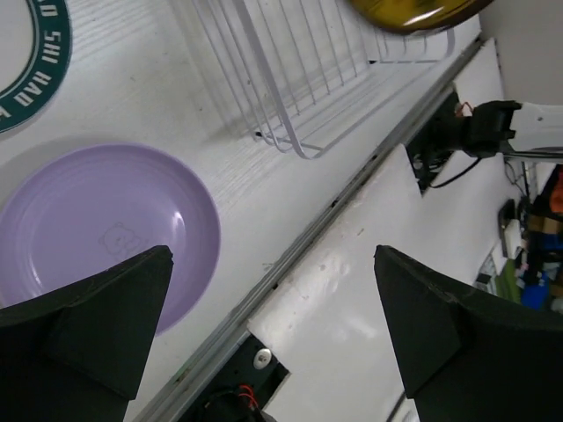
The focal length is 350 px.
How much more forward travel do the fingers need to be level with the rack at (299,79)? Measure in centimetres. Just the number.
33.8
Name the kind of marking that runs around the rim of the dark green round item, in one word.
Lettering
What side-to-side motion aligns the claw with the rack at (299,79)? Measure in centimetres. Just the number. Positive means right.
2.7
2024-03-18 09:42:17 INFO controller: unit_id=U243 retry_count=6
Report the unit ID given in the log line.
The unit ID is U243.
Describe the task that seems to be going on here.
The robot seems to be placing dishes in a rack or taking them out of it.
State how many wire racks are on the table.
There is one wire rack on the table.
